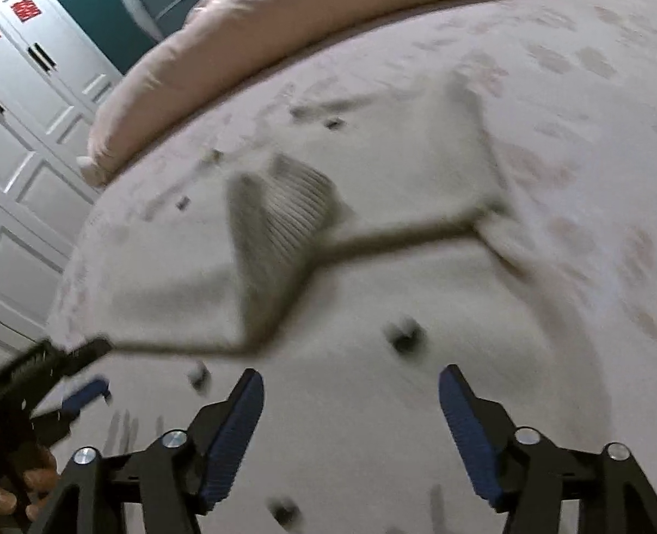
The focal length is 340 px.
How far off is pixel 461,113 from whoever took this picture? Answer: About 24 centimeters
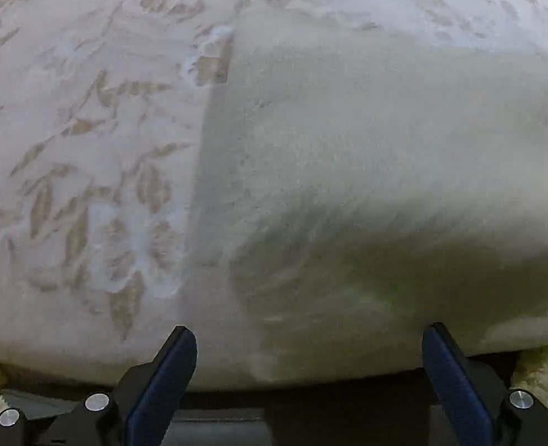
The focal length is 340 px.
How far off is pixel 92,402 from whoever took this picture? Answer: About 7 centimeters
